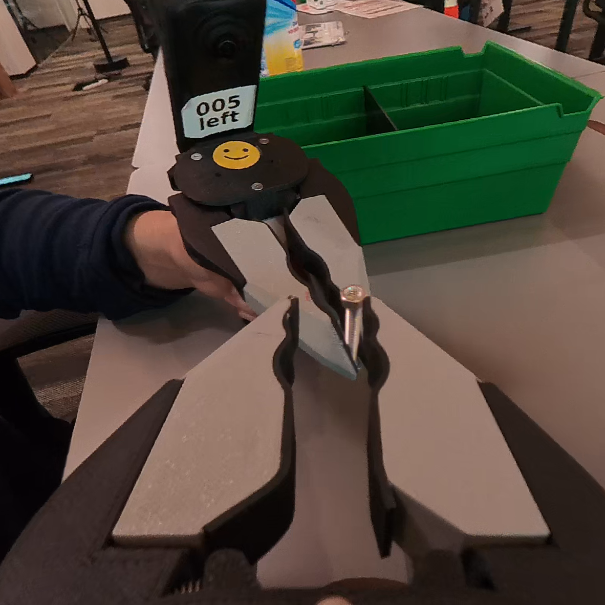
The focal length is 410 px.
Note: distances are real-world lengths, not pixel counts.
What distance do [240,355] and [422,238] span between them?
0.32 meters

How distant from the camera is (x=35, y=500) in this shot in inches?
13.04

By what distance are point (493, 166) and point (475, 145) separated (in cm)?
3.0

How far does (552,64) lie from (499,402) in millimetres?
848

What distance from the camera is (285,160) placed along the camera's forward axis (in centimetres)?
24.0

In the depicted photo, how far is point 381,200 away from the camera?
1.171ft

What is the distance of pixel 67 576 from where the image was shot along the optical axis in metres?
0.06

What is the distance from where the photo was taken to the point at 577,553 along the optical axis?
0.06 meters

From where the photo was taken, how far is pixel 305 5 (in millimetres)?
1543

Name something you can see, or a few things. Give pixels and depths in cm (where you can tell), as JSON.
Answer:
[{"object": "green divided bin", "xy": [452, 167], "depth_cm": 34.1}, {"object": "bolt", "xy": [352, 327]}, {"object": "nut", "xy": [353, 293]}]

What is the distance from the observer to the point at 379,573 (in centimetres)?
18.3

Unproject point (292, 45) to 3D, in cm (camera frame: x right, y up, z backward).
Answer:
(-1.0, 42.3, -73.6)

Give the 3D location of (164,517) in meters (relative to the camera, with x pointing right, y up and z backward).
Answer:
(-0.022, -0.035, -0.064)

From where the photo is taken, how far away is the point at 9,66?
4.90 m
